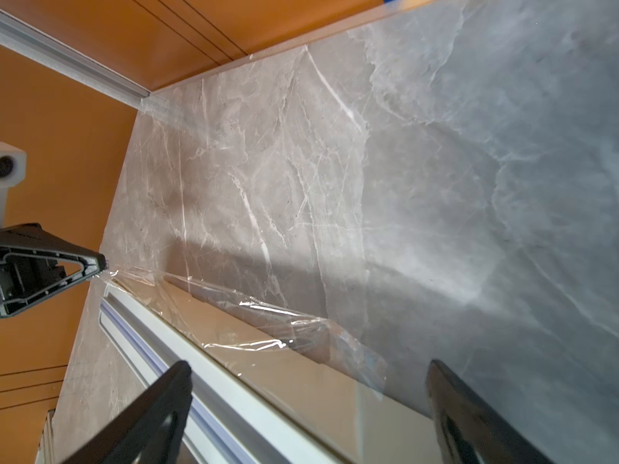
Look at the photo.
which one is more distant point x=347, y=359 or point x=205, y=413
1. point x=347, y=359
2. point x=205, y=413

1

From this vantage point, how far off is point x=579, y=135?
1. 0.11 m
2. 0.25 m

1

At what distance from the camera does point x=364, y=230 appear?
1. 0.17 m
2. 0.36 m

1

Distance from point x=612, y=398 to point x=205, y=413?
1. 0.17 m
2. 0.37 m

1

